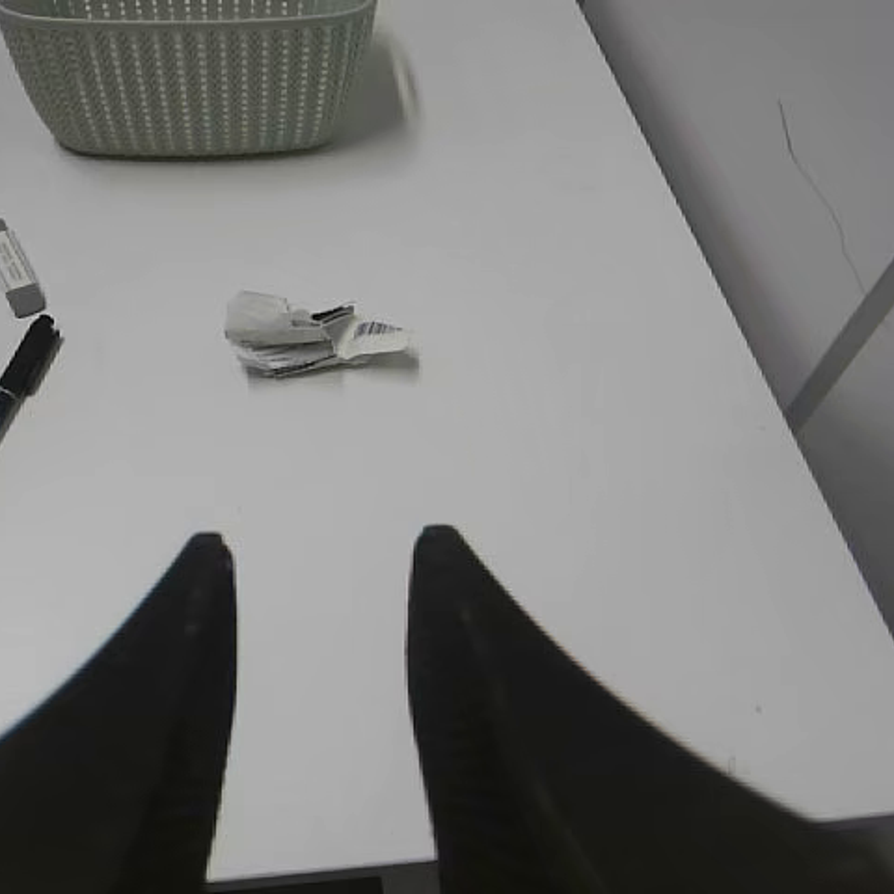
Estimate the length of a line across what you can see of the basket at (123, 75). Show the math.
Real span: about 17.0 cm
Edge pixels: (21, 78), (352, 78)
Span in the image = 352 - 21 = 331 px
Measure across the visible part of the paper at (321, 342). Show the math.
Real span: about 7.7 cm
Edge pixels: (226, 329), (392, 352)
Span in the image = sqrt((392 - 226)^2 + (352 - 329)^2) = 168 px
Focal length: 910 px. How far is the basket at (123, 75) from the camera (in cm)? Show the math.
Distance = focal length * real span / span in the image = 910 * 17.0 / 331 = 46.7 cm
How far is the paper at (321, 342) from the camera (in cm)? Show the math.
Distance = focal length * real span / span in the image = 910 * 7.7 / 168 = 41.7 cm
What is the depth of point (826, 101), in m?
0.42
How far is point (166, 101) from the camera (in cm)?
47.3
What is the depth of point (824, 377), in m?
0.43
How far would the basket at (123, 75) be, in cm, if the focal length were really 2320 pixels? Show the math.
Distance = focal length * real span / span in the image = 2320 * 17.0 / 331 = 119.2 cm
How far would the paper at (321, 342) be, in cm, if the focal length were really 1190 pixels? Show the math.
Distance = focal length * real span / span in the image = 1190 * 7.7 / 168 = 54.5 cm
